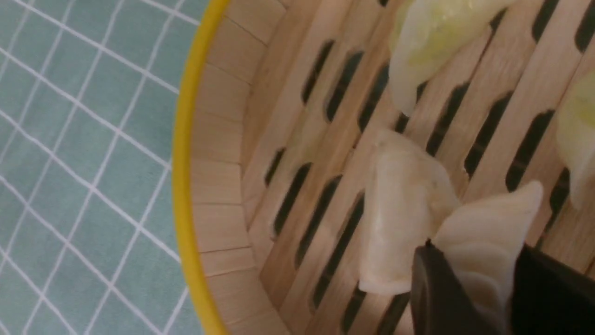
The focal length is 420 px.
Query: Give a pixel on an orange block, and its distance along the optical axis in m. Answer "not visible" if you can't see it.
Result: not visible
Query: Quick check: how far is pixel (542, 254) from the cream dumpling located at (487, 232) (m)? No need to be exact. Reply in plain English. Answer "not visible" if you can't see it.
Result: approx 0.02m
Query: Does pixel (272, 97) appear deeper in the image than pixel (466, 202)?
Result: yes
